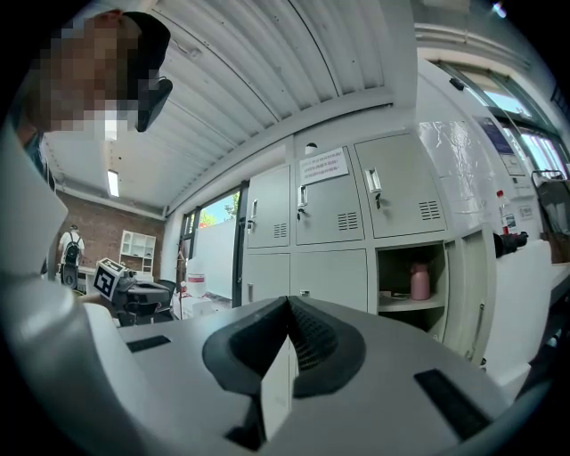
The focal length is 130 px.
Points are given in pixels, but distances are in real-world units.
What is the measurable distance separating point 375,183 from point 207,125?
197.9 centimetres

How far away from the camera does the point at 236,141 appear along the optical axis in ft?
5.48

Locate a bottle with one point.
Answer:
[420,281]

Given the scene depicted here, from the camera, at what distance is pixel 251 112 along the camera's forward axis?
1.27 meters

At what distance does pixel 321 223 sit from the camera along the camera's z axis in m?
0.52

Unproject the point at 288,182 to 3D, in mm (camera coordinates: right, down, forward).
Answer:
(4, -237, 658)

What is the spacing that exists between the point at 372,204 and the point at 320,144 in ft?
3.52

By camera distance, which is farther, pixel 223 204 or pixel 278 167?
pixel 223 204

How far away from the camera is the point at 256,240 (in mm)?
676

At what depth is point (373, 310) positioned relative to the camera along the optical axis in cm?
35.8

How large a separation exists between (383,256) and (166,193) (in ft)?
14.52

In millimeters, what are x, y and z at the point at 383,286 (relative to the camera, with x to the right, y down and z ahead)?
(447, 267, 521)

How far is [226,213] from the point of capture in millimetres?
2241

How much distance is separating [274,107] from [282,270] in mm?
1726

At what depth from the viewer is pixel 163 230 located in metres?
3.55

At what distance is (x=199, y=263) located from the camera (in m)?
1.49

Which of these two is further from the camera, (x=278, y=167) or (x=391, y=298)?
(x=278, y=167)

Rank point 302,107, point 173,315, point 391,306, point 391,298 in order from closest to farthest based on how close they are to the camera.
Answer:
point 391,306, point 391,298, point 302,107, point 173,315
